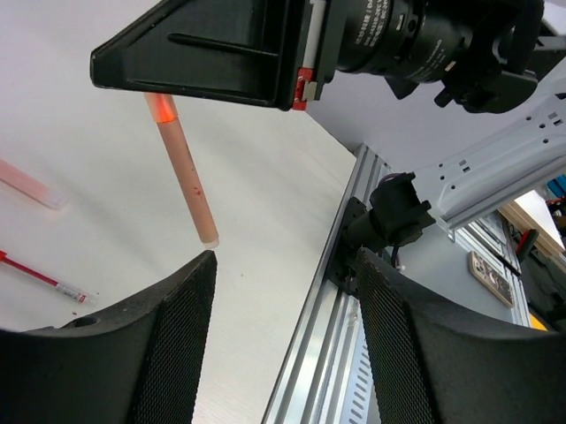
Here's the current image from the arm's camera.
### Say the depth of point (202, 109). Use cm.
It's roughly 53.5cm from the lens.

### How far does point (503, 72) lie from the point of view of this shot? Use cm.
Maybe 20.9cm.

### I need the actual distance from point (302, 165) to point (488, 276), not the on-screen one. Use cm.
About 52.9cm.

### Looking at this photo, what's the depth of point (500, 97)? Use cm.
It's roughly 22.9cm from the lens.

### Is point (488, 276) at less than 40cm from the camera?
No

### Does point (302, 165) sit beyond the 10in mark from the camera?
Yes

